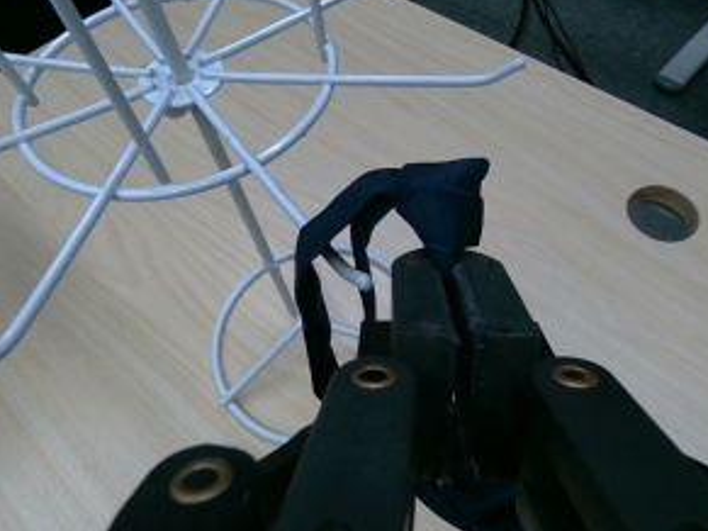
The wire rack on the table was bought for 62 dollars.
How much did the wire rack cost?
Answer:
62 dollars
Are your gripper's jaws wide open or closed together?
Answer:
They are closed together, with the dark fabric pinched at their tips.
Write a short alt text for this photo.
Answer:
A black robot gripper holds a dark navy loop of fabric beside a white wire stand on a wooden table.
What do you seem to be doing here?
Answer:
I seem to be hanging a dark strap or band on an arm of a wire rack, or taking it off.
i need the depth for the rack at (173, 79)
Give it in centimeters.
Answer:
The rack at (173, 79) has a depth from the camera of 17.2 cm.
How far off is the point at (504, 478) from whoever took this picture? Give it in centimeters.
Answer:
Seen from the camera, the point at (504, 478) lies at a depth of 8.0 cm.
